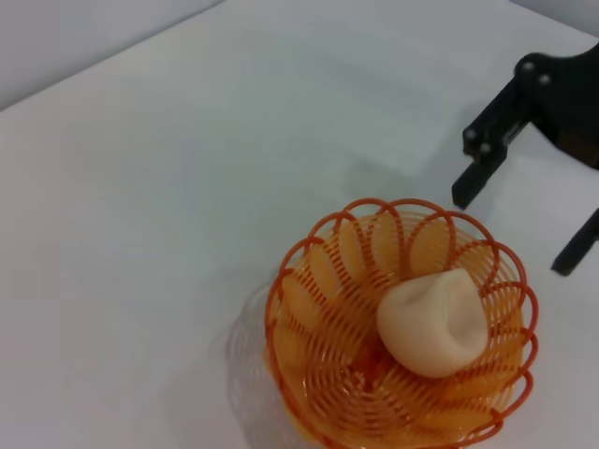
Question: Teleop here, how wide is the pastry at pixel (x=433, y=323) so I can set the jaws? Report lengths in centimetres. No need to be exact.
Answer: 6 centimetres

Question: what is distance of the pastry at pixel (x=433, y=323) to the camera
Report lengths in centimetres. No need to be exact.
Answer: 31 centimetres

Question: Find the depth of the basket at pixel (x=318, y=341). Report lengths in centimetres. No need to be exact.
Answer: 32 centimetres

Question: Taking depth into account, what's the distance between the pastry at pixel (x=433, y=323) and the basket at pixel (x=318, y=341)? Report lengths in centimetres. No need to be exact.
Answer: 6 centimetres

